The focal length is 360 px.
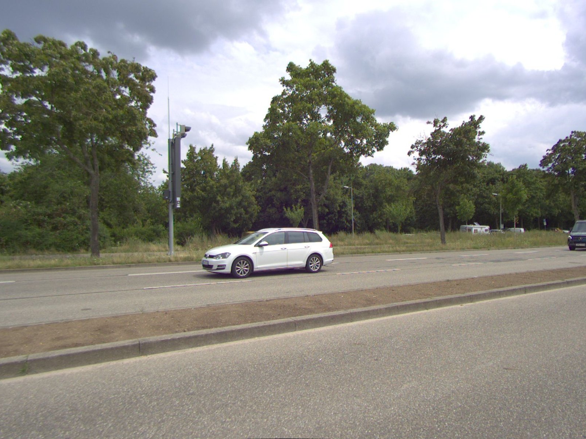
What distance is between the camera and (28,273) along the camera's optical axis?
469 inches

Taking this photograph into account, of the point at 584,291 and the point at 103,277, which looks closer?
the point at 584,291

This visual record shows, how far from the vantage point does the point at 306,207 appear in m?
43.2

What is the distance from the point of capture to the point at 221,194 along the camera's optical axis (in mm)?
36767

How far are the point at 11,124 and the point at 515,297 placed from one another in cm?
1825

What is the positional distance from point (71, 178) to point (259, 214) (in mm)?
26357

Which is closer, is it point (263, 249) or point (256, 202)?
point (263, 249)

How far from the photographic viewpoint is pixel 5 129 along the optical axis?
15.4m

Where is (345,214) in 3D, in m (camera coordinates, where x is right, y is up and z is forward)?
(6.91, 0.68, 47.79)

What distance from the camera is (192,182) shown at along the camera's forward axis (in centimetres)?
3703

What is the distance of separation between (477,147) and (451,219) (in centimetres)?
4887

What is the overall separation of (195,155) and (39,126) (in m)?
25.3

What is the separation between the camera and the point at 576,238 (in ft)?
90.0

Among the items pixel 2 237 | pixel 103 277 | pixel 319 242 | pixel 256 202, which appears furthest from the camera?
pixel 256 202

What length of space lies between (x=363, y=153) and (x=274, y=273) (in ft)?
46.7

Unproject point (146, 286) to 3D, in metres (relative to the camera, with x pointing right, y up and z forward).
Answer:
(-3.52, -1.54, 8.60)

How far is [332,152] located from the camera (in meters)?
21.3

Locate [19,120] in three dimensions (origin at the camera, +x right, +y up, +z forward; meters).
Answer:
(-12.08, 4.22, 15.81)

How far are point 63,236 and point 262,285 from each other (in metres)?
16.4

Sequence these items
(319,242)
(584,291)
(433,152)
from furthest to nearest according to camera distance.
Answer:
(433,152)
(319,242)
(584,291)

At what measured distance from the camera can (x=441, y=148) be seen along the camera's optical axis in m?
25.3

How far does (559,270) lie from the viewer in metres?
10.6

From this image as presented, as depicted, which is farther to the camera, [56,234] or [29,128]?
[56,234]
